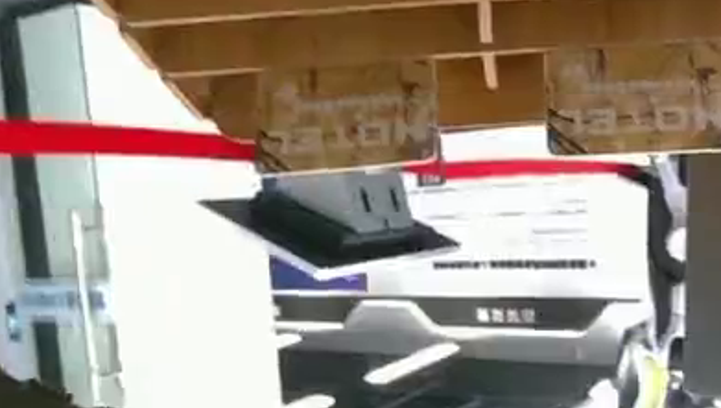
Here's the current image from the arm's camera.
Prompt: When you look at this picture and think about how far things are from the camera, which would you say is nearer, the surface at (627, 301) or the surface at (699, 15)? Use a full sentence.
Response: In the depth comparison of the surface at (627, 301) and the surface at (699, 15), the closer one is the surface at (699, 15).

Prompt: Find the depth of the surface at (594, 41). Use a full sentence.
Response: Seen from the camera, the surface at (594, 41) lies at a depth of 0.232 metres.

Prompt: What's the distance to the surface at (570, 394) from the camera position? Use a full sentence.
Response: The range from the camera to the surface at (570, 394) is 6.072 metres.

